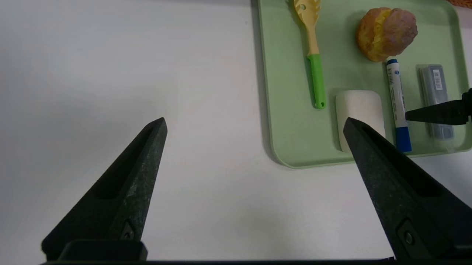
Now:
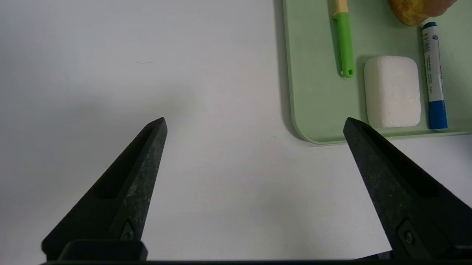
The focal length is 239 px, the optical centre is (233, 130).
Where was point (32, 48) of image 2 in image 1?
[49, 91]
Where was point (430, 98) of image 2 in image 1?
[396, 125]
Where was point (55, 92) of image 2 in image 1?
[66, 128]
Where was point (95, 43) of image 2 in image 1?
[101, 85]
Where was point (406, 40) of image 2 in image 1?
[373, 74]
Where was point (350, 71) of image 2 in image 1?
[322, 103]
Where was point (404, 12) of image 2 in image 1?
[368, 52]
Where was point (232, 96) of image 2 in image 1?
[218, 127]
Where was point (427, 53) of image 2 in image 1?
[391, 86]
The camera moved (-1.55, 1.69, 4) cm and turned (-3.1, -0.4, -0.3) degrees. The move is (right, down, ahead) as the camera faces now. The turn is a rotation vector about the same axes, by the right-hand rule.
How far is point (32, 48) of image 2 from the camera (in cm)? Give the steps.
Same point in image 1: (49, 91)
Lens distortion: small
Without the rotation = (49, 91) rotated by (3.1, 0.4, 0.3) degrees = (50, 77)
Disparity in y = 77 - 48 = 29 px
Pixels from centre = 77 - 130 = -53 px
Depth = (focal length * move down - pixels from centre * move ahead) / disparity = (239 * 1.69 - (-53) * 4) / 29 = (403.91 - (-212)) / 29 = 615.91 / 29 = 21.2 cm
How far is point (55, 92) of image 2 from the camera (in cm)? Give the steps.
Same point in image 1: (66, 128)
Lens distortion: small
Without the rotation = (66, 128) rotated by (3.1, 0.4, 0.3) degrees = (68, 114)
Disparity in y = 114 - 92 = 22 px
Pixels from centre = 114 - 130 = -16 px
Depth = (focal length * move down - pixels from centre * move ahead) / disparity = (239 * 1.69 - (-16) * 4) / 22 = (403.91 - (-64)) / 22 = 467.91 / 22 = 21.3 cm
